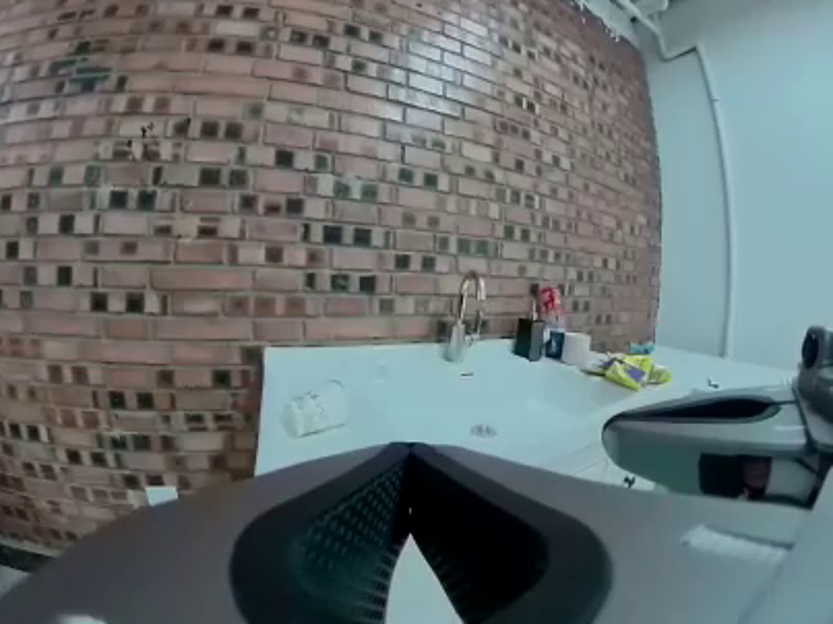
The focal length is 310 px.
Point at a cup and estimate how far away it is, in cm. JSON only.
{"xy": [311, 410], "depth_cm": 43.1}
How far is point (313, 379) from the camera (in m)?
0.663
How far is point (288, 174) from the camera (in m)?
0.722
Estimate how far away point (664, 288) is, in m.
1.448
